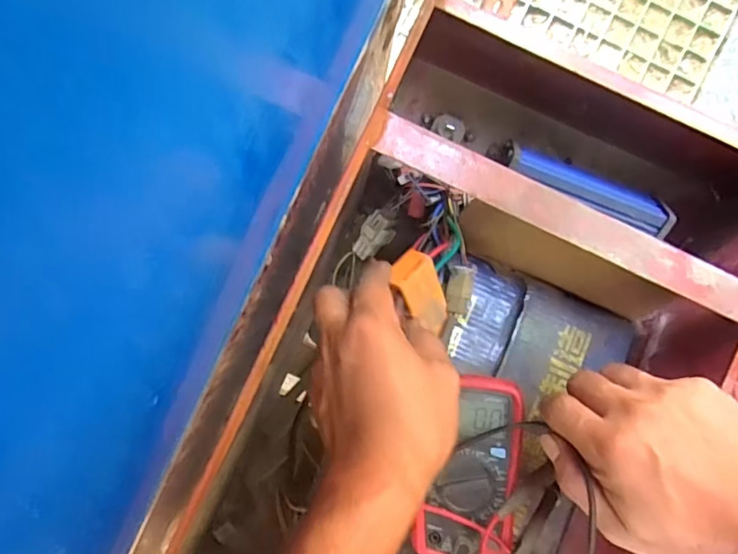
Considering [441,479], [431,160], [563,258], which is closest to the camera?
[431,160]

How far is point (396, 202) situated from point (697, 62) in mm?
695

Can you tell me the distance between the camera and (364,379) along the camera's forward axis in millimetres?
277

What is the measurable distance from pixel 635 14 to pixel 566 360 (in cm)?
71.1

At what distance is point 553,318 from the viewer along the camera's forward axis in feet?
1.412

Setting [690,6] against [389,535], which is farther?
[690,6]

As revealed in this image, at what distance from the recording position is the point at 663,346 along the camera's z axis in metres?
0.401

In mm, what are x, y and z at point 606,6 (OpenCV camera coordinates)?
(388, -442, 849)

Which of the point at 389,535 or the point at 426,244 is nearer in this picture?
the point at 389,535

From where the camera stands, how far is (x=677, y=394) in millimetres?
293

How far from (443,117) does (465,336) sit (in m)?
0.180

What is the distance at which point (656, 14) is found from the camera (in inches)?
33.56

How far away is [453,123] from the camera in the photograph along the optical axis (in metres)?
0.422

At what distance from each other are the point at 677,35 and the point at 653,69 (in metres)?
0.068

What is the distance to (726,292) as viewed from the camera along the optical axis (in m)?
0.320

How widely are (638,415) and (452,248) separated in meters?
0.174

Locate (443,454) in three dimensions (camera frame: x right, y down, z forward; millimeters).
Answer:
(39, 93, 273)

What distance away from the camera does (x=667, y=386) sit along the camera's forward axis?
299 mm

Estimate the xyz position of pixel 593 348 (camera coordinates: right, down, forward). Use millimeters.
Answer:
(187, 59, 432)

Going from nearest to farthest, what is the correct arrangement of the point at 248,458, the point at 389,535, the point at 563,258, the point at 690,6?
the point at 389,535 < the point at 563,258 < the point at 248,458 < the point at 690,6

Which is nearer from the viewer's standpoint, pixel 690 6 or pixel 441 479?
pixel 441 479

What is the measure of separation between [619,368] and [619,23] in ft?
2.460

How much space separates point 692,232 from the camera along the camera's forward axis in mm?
431
